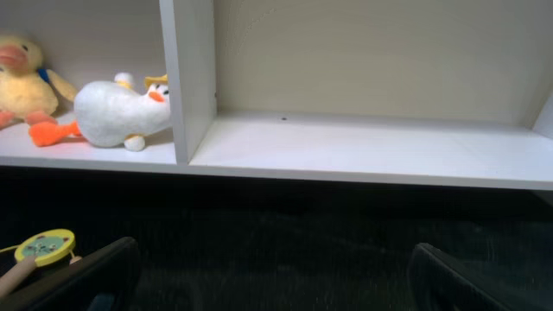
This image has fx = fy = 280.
To crop this photo so the yellow plush duck located at (21, 82) is cut out but the white plush duck located at (121, 112) stays in, which side should be trimmed: left or right?
Left.

If a robot asked for the rightmost of the white plush duck located at (121, 112) and the yellow plush duck located at (21, 82) picked the white plush duck located at (121, 112), did it make a mistake?
No.

